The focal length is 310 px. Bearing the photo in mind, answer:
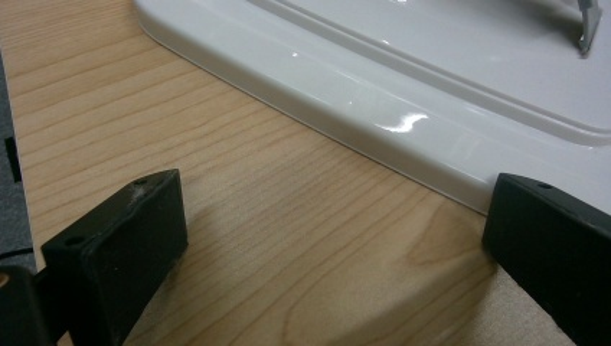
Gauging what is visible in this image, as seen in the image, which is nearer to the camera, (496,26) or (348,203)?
(348,203)

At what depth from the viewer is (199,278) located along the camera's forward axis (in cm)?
9.5

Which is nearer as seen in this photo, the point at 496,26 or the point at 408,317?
the point at 408,317

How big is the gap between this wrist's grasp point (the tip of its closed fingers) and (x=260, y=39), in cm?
6.5

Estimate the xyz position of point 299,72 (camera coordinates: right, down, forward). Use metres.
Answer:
(-0.002, -0.037, 0.114)

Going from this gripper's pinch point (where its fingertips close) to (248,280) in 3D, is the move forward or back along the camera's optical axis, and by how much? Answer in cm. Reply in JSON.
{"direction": "back", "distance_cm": 1.9}

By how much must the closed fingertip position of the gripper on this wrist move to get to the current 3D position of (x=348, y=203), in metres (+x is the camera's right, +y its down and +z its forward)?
(0.005, 0.003, -0.009)

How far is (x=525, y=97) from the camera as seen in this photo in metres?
0.101

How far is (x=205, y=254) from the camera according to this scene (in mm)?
98

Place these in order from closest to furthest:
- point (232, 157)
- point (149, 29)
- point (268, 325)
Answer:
point (268, 325)
point (232, 157)
point (149, 29)

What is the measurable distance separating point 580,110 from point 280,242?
0.343ft

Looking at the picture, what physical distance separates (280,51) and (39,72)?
0.102 m

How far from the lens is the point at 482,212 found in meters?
0.096

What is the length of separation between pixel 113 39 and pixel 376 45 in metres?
0.114

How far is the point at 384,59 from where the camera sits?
11.9cm

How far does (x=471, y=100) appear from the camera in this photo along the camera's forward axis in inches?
3.96

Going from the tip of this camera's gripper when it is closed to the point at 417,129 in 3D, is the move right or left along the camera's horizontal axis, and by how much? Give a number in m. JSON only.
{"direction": "right", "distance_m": 0.026}

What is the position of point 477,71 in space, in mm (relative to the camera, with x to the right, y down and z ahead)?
(58, -35, 106)

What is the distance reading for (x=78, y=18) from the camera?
14.3 centimetres

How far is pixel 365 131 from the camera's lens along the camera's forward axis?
0.346ft

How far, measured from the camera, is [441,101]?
10.0 centimetres

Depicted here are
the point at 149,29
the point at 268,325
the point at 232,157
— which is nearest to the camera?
the point at 268,325

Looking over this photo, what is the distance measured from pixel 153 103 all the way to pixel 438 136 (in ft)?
0.345

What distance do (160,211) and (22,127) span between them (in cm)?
8.9

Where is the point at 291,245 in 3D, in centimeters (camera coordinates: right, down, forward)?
(-0.4, 2.3, 9.9)

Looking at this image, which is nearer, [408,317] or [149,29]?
[408,317]

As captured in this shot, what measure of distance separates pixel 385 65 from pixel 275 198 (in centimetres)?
6.5
